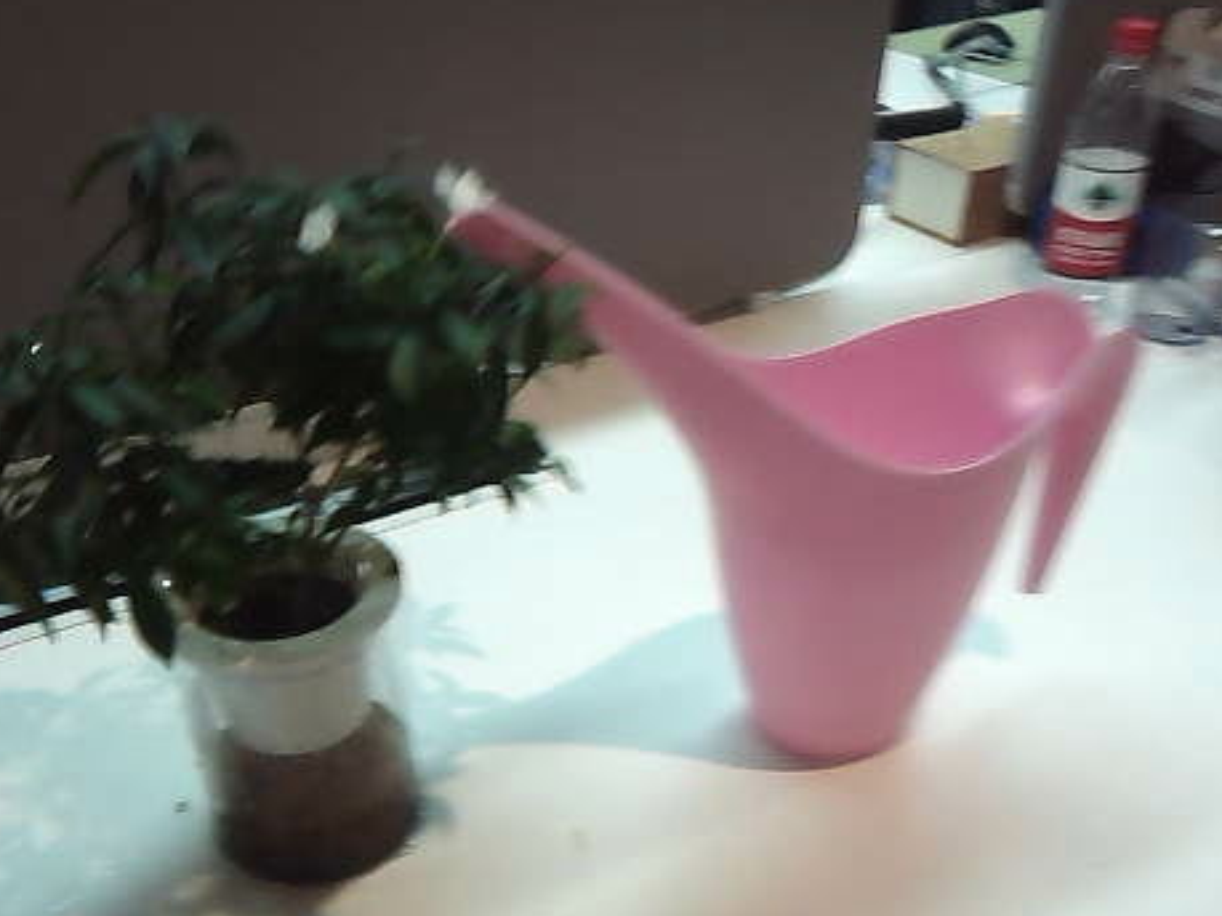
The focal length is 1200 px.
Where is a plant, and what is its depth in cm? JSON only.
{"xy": [307, 318], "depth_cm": 38.7}
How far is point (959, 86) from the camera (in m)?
1.648
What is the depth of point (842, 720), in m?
0.604
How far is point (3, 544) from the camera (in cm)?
36.9
